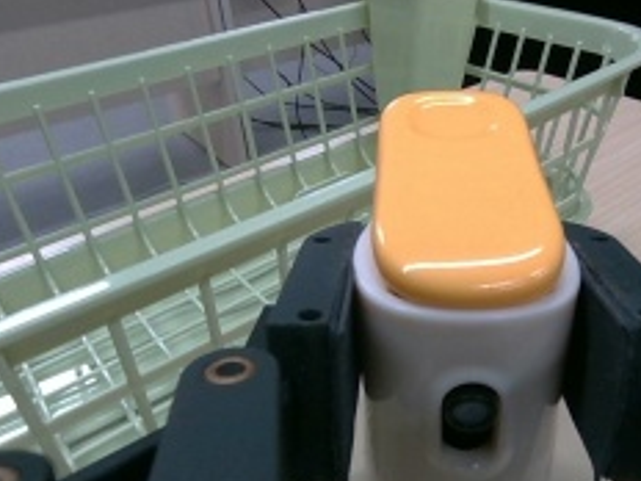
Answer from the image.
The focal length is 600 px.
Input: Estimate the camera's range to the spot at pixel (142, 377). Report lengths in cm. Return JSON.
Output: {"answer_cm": 21.4}
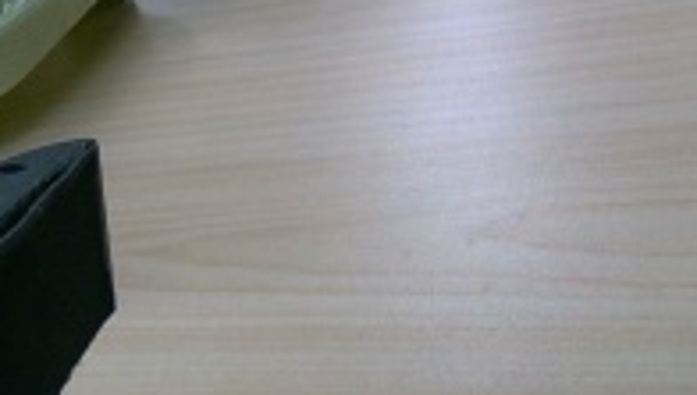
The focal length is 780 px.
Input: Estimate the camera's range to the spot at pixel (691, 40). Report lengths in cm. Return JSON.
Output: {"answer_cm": 24.3}
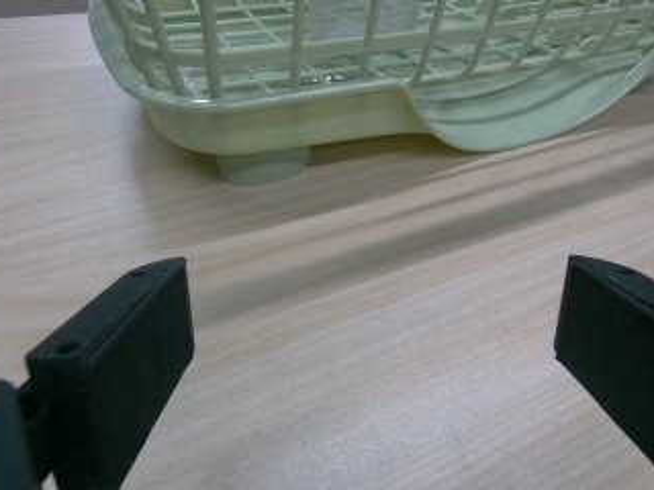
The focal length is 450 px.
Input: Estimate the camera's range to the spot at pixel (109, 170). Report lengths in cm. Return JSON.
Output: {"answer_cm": 21.3}
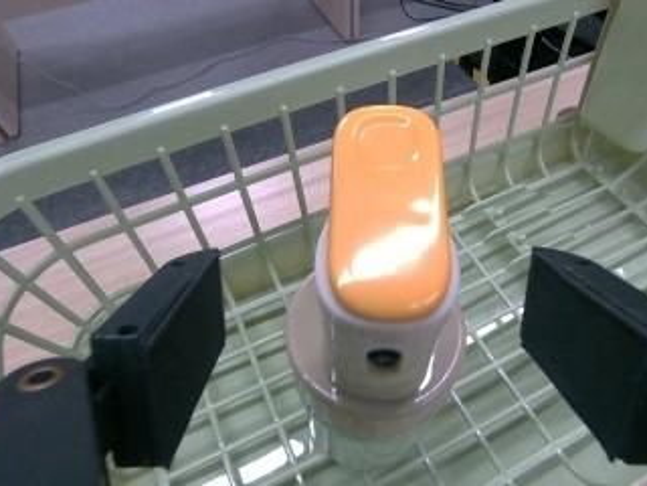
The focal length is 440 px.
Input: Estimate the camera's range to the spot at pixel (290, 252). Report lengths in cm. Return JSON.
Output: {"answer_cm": 27.6}
